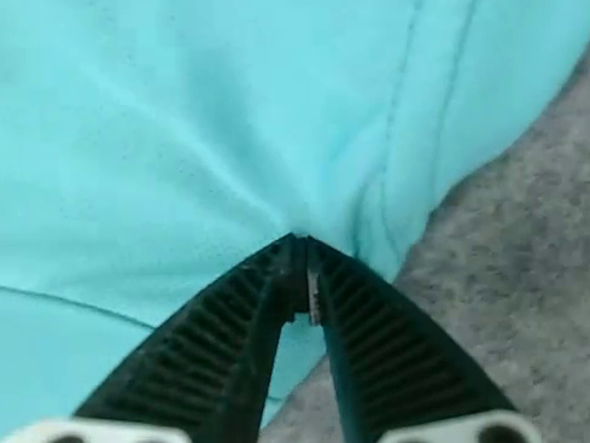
Compute the depth of the spot at (472, 401) in camera coordinates. -> 8.5 centimeters
How far off is the cloth located at (183, 94) from whoever took this picture? -> 11.1 centimeters
What's the distance to the spot at (116, 97) from the camera position? -> 11.3 centimeters
quick check: the spot at (427, 77) or the spot at (468, 431) closer to cam? -> the spot at (468, 431)
